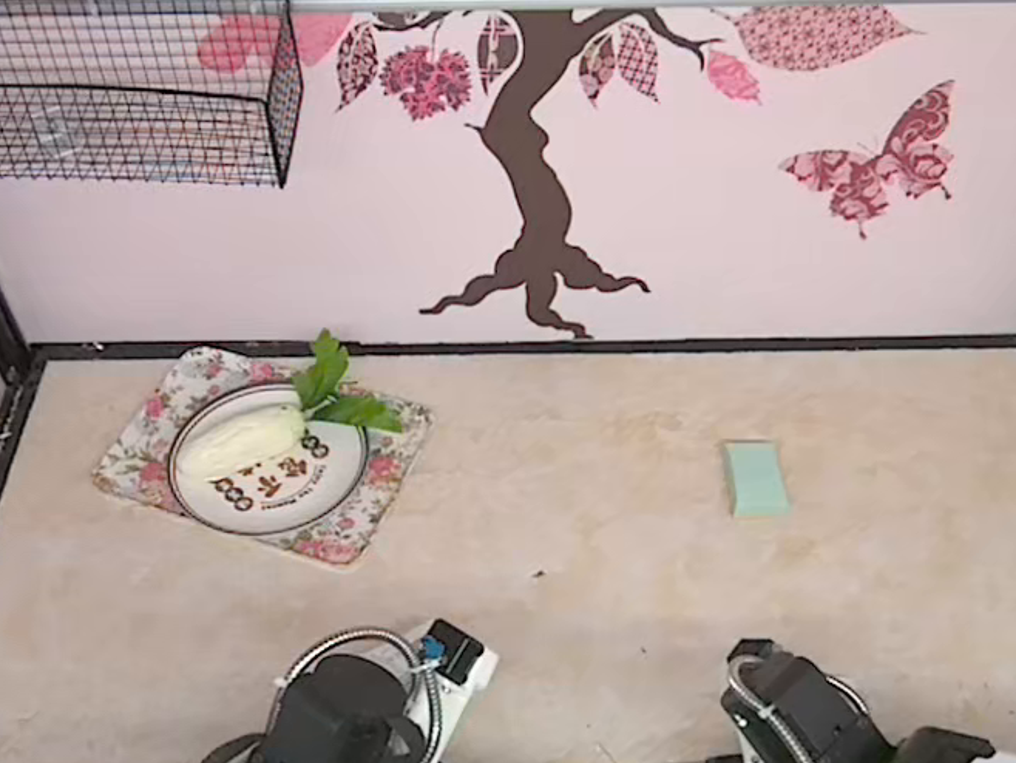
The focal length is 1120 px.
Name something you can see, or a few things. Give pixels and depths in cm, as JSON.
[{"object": "floral square tray", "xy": [227, 440], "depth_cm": 108.2}, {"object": "floral round plate", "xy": [250, 461], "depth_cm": 109.4}]
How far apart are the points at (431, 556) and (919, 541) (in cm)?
46.9
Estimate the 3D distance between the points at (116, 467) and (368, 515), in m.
0.263
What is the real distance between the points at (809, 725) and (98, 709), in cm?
60.5
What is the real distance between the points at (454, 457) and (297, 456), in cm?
15.8
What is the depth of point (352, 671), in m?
0.653
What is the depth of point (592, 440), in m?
1.159
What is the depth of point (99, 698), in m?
0.965
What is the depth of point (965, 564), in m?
1.059
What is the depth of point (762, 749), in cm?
70.7
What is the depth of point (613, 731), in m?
0.946
